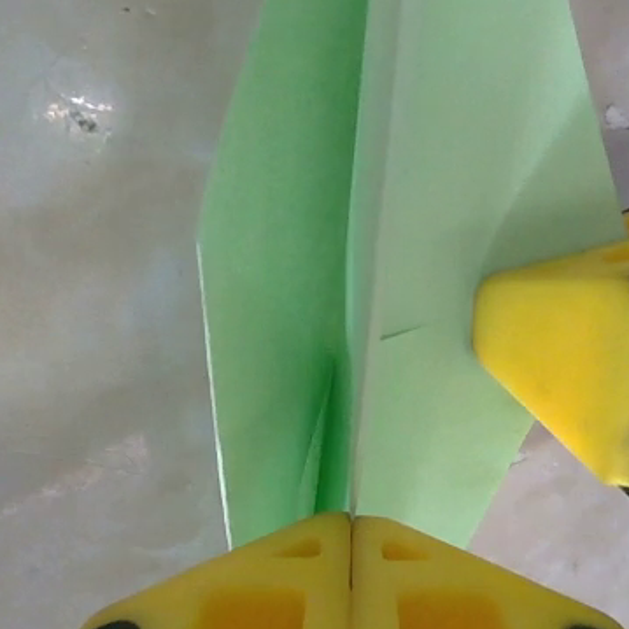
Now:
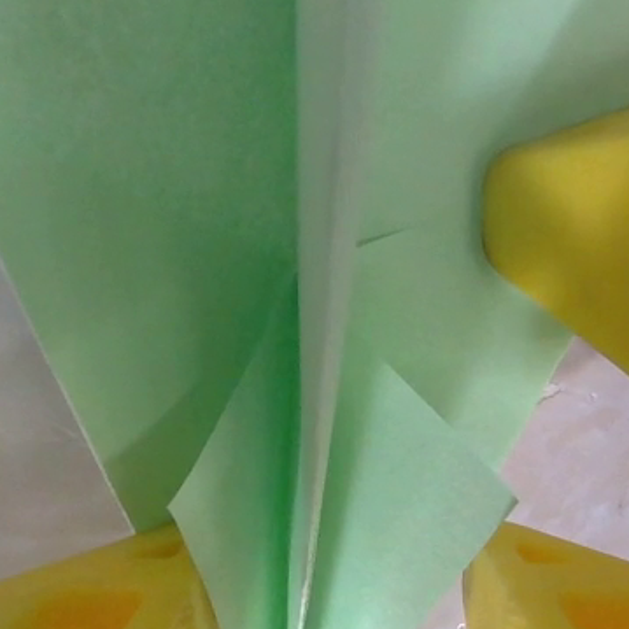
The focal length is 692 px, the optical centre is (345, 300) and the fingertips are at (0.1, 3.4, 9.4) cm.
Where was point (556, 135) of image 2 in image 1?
[523, 269]
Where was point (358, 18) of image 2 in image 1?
[383, 174]
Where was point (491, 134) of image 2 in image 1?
[478, 261]
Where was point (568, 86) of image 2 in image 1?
[533, 229]
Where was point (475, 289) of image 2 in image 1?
[467, 376]
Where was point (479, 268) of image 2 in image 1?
[469, 360]
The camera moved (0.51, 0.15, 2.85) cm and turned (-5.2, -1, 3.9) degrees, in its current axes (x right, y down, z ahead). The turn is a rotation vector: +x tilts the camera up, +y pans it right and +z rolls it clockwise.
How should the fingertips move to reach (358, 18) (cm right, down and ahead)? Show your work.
Same point in image 1: (383, 174)
Lens distortion: small
With the camera's turn undone = (383, 174) rotated by (5.2, 1, -3.9) degrees = (385, 105)
Shift in y = 105 - 18 = 87 px
Pixels from centre = 105 - 300 = -195 px
Depth = (focal length * move down - pixels from centre * move ahead) / shift = (692 * 0.15 - (-195) * 2.85) / 87 = (103.8 - (-555.75)) / 87 = 659.55 / 87 = 7.6 cm
Right of the camera = (x - centre x) * depth / focal length = (358 - 345) * 7.6 / 692 = 0.1 cm
Down from the camera = (y - centre y) * depth / focal length = (18 - 300) * 7.6 / 692 = -3.1 cm
Offset = (right, down, depth) - fingertips = (0.1, -3.1, 7.6) - (0.1, 3.4, 9.4) = (0.0, -6.5, -1.8) cm
Would closing now pinch that exact spot? no
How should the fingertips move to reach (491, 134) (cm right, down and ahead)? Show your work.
Same point in image 1: (478, 261)
Lens distortion: small
With the camera's turn undone = (478, 261) rotated by (5.2, 1, -3.9) degrees = (487, 188)
Shift in y = 188 - 134 = 54 px
Pixels from centre = 188 - 300 = -112 px
Depth = (focal length * move down - pixels from centre * move ahead) / shift = (692 * 0.15 - (-112) * 2.85) / 54 = (103.8 - (-319.2)) / 54 = 423 / 54 = 7.8 cm
Right of the camera = (x - centre x) * depth / focal length = (491 - 345) * 7.8 / 692 = 1.6 cm
Down from the camera = (y - centre y) * depth / focal length = (134 - 300) * 7.8 / 692 = -1.9 cm
Offset = (right, down, depth) - fingertips = (1.6, -1.9, 7.8) - (0.1, 3.4, 9.4) = (1.5, -5.3, -1.6) cm
Would closing now pinch that exact spot? no
